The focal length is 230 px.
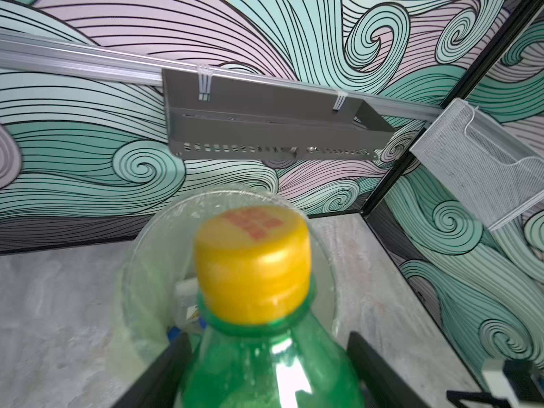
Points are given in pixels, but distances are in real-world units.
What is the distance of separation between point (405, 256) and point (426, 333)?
0.24m

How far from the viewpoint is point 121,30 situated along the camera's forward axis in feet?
1.06

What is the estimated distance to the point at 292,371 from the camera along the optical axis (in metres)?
0.07

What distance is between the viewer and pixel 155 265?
0.971 ft

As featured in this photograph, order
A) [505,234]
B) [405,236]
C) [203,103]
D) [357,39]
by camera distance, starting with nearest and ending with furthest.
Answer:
[203,103], [357,39], [505,234], [405,236]

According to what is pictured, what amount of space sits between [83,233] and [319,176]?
0.63 m

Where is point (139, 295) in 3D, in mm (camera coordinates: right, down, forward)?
(-145, 93, 246)

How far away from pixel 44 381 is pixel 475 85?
1078 mm

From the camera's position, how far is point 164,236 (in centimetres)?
30.5

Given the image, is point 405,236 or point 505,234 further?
point 405,236

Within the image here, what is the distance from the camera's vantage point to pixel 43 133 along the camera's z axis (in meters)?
0.37

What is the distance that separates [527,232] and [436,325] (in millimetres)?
314

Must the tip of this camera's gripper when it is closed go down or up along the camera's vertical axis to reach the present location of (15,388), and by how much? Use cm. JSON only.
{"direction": "down", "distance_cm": 22.3}

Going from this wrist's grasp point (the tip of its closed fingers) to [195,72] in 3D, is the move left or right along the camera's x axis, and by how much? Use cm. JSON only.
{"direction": "left", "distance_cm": 11.6}

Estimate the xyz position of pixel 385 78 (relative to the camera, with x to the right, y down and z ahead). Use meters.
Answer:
(0.257, -0.265, 0.531)

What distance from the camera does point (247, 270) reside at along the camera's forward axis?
0.06 metres

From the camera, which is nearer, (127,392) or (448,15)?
(127,392)

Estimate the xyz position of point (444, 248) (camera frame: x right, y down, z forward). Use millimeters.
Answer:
(517, 126, 694)

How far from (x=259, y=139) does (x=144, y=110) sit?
233mm

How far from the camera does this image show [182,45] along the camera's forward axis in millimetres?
360

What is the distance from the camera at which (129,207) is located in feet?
1.76

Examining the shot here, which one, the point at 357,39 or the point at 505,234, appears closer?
the point at 357,39

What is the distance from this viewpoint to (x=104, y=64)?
33.8 centimetres

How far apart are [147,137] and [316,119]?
0.34 meters

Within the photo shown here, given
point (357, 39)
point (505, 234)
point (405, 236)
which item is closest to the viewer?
point (357, 39)

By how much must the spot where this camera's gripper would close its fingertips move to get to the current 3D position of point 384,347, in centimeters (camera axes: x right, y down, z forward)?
(27.9, 28.1, 47.2)

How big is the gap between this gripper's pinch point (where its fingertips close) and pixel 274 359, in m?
0.03
